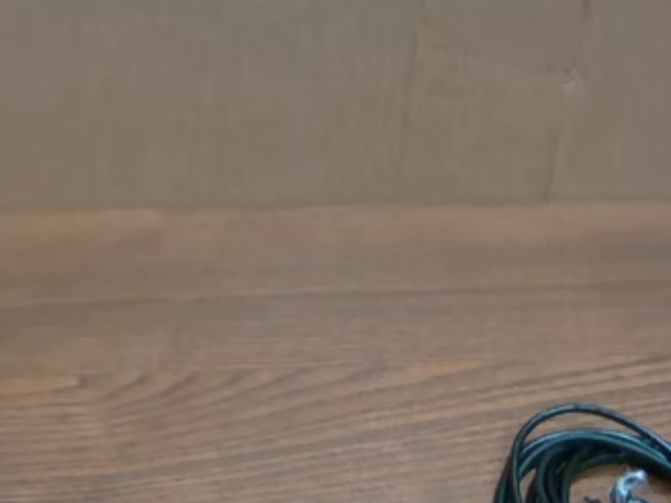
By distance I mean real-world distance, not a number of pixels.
The distance from the point at (x=541, y=211) to the point at (x=577, y=301) is 16.5 centimeters.
The camera is separated from the point at (x=577, y=301) by 49.4 centimeters.
Comparing the point at (x=541, y=211) and the point at (x=119, y=283), the smaller distance from the camera belongs to the point at (x=119, y=283).
By my estimate, the point at (x=97, y=25) is 54.2 centimeters from the camera.
Measured from the camera, the point at (x=144, y=133) is 58.5 centimeters away.
From where the picture was taken, the point at (x=322, y=373) is about 40.2 centimeters away.
